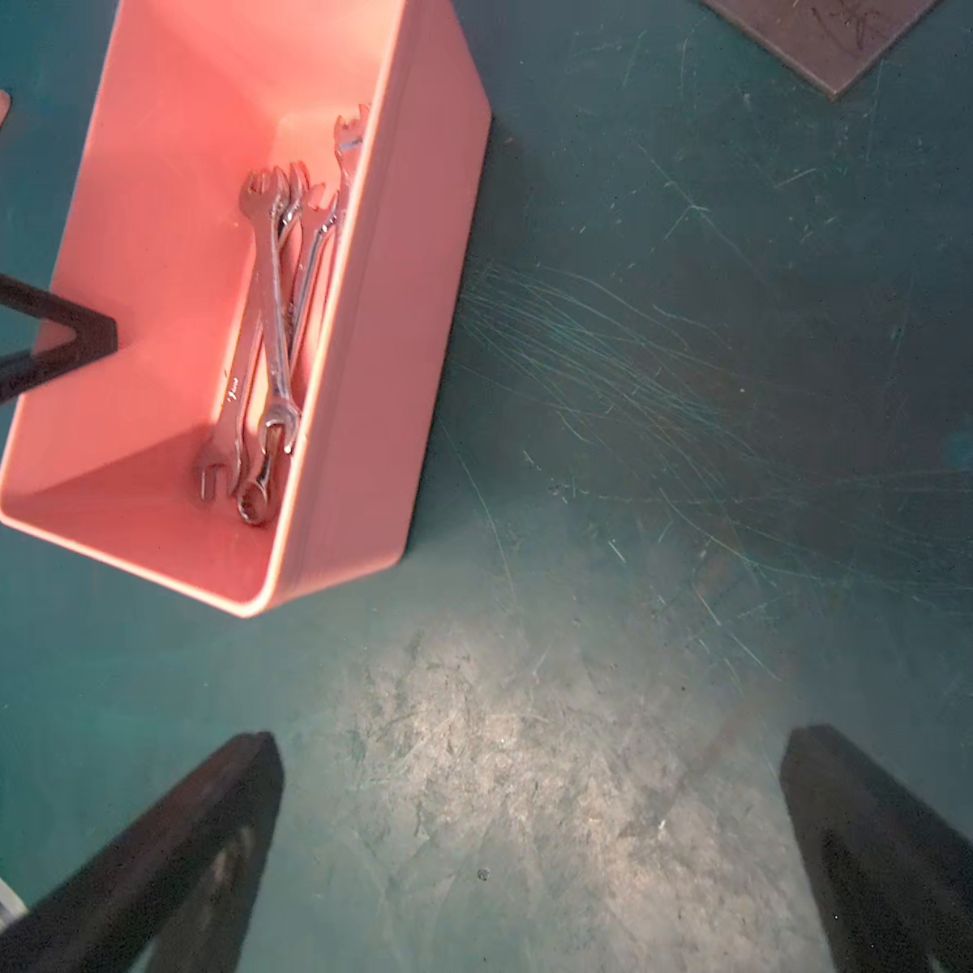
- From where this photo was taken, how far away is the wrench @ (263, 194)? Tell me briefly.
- About 28.9 cm from the camera.
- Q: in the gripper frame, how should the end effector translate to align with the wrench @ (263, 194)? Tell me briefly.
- That's 13.7 cm left and 8.1 cm up.
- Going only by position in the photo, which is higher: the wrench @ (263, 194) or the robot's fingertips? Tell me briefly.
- In the photo, the wrench @ (263, 194) appears higher than the robot's fingertips.
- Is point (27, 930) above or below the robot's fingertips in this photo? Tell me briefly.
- Point (27, 930) appears below the robot's fingertips in the photo.
